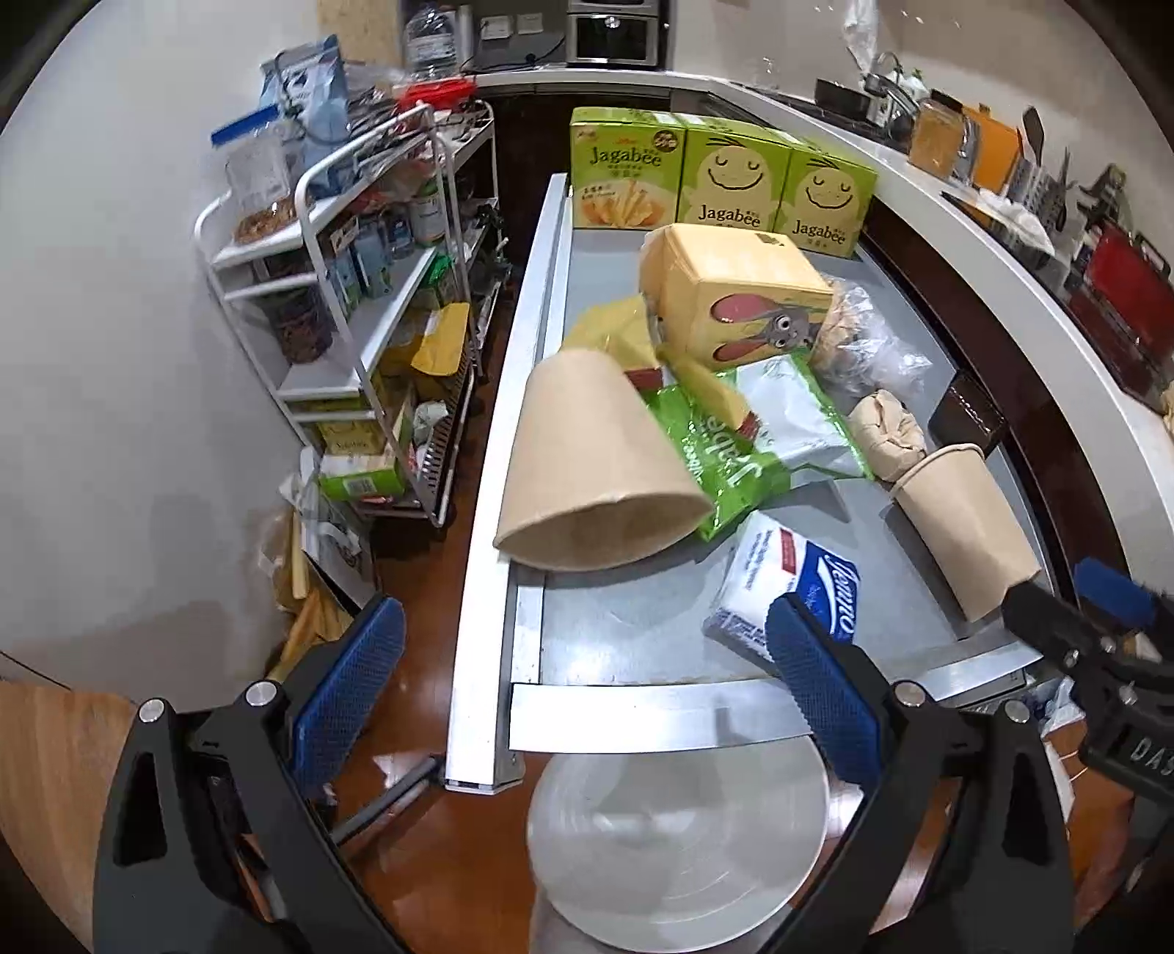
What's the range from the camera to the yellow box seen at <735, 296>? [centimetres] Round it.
roughly 21 centimetres
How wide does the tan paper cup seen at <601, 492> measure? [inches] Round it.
roughly 3 inches
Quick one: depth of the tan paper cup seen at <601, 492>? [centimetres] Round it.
roughly 16 centimetres
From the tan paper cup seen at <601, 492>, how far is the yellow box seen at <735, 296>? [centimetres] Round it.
roughly 14 centimetres
